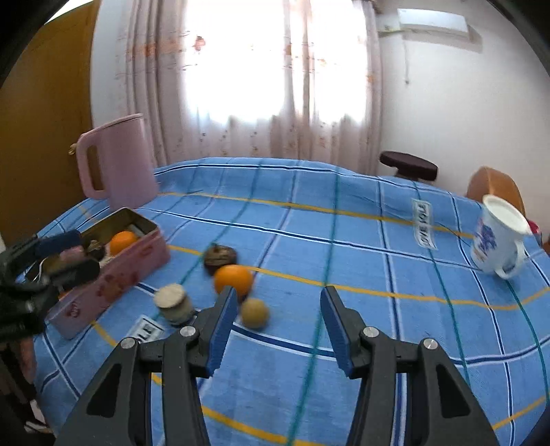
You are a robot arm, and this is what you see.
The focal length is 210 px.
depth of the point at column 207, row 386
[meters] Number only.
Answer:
0.126
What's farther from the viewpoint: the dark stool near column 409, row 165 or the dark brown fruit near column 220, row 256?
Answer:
dark stool
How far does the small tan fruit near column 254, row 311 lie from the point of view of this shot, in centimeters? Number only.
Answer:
17.1
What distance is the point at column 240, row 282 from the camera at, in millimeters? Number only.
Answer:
195
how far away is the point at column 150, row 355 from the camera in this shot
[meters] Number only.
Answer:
0.061
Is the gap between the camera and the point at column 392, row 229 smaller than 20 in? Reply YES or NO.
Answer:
YES
